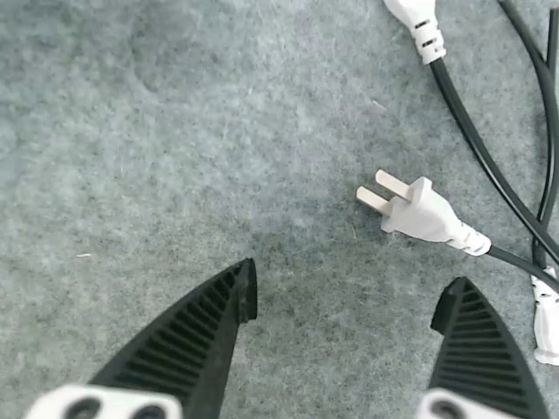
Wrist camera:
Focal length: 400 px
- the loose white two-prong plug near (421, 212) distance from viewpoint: 13.8 centimetres
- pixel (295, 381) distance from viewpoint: 15.0 centimetres
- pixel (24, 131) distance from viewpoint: 13.0 centimetres
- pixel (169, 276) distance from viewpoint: 14.0 centimetres
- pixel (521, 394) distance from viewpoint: 7.8 centimetres
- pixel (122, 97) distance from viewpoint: 13.5 centimetres
